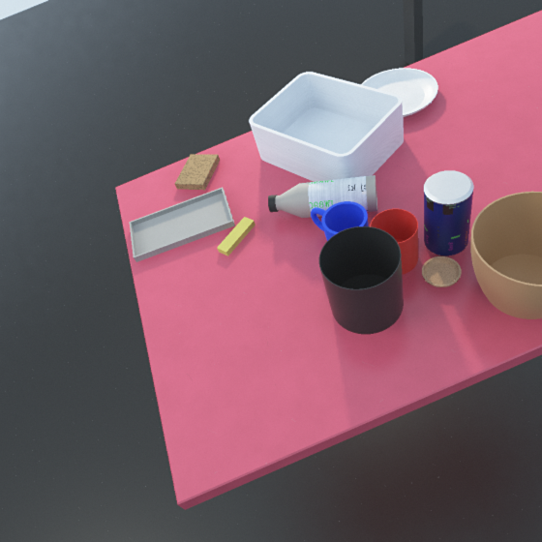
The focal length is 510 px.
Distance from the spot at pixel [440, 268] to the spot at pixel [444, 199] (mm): 122
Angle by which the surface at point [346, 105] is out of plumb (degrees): 0
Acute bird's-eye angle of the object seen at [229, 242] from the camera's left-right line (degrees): 53
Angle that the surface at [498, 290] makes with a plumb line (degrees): 8
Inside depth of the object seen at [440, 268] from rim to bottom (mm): 8
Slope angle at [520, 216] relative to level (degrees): 82
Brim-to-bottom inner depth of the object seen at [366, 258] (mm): 110
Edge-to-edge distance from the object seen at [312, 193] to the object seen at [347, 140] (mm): 6
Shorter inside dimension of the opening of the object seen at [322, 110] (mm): 171
